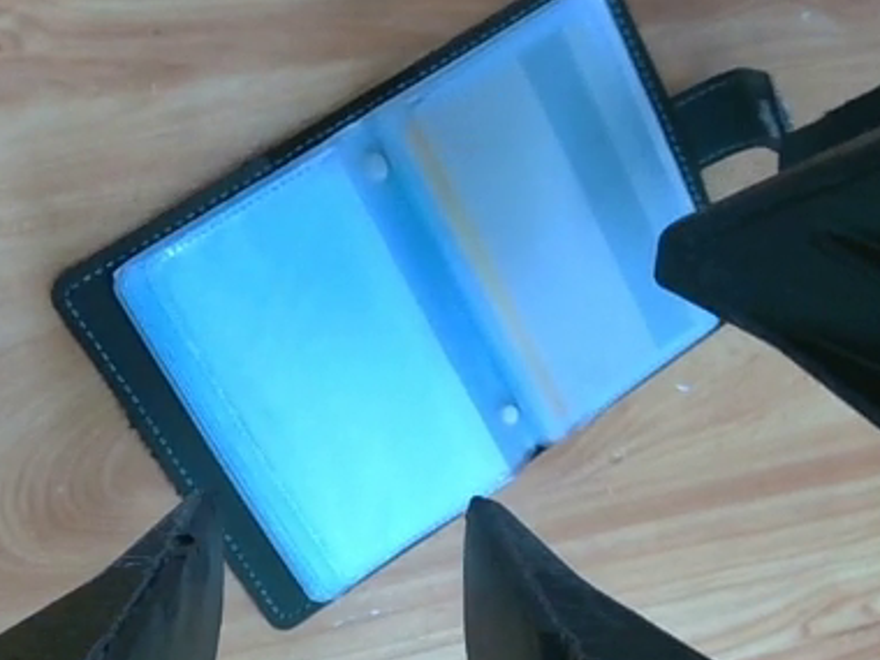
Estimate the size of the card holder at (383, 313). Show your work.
Actual span ≈ 15.3 cm
Opposite edges: (161, 458), (680, 148)
Apparent span = √((680 - 161)² + (458 - 148)²) = 605 px
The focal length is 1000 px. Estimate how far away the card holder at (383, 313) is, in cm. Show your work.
Depth = focal length · actual span / apparent span = 1000 · 15.3 / 605 = 25.3 cm
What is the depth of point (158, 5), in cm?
22.0
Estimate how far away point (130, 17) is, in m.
0.219
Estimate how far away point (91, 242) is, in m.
0.226
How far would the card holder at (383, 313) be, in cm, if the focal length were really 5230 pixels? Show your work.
Depth = focal length · actual span / apparent span = 5230 · 15.3 / 605 = 132.3 cm
